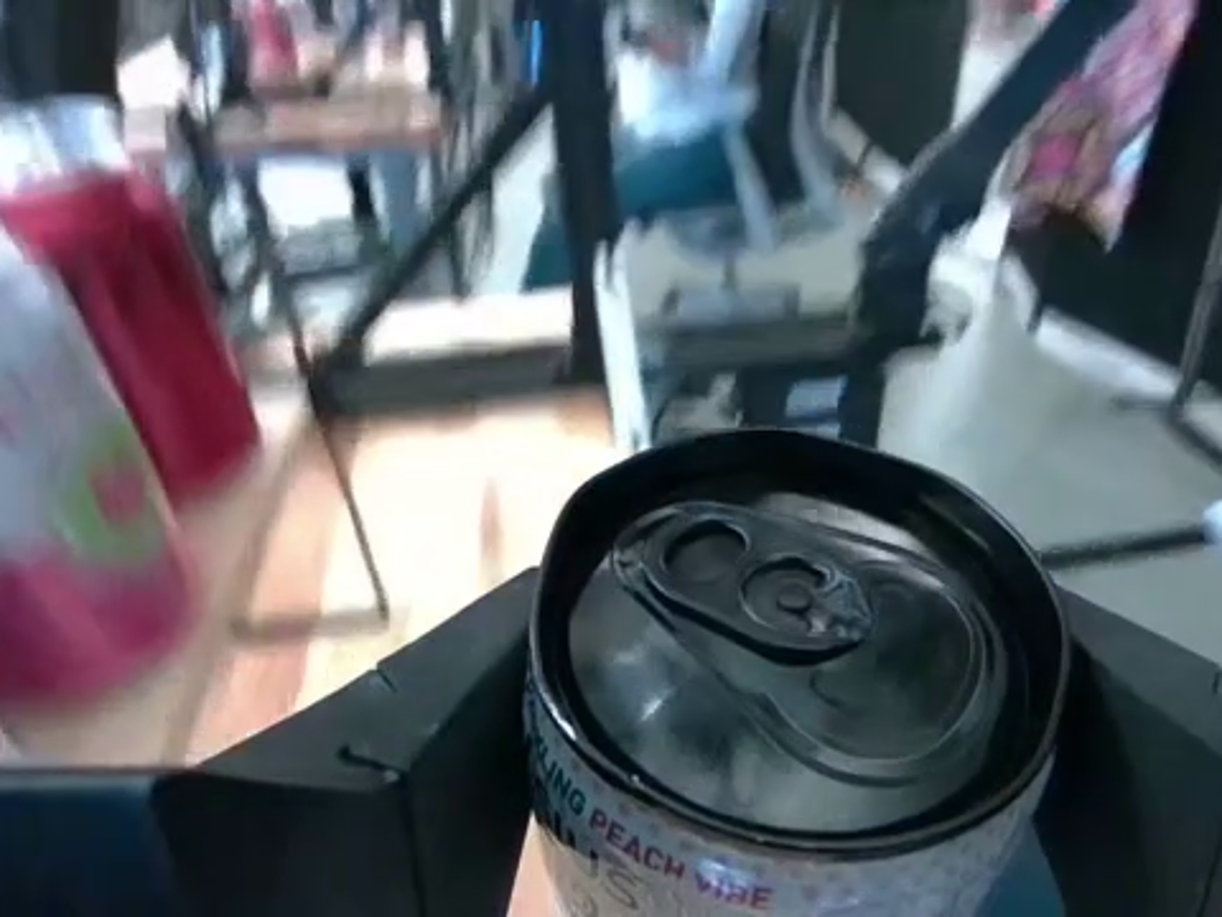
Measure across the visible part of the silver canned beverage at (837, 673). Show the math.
Actual size ≈ 5.3 cm
Edge pixels: (530, 673), (1067, 673)
Size in pixels = 1067 − 530 = 537 px
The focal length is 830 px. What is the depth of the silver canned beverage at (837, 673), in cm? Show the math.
Distance = focal length × actual size / size in pixels = 830 × 5.3 / 537 = 8.2 cm
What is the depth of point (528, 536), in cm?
51.2
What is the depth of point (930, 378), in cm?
234.1
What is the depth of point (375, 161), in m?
1.501
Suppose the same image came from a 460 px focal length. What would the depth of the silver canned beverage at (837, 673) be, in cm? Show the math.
Distance = focal length × actual size / size in pixels = 460 × 5.3 / 537 = 4.5 cm
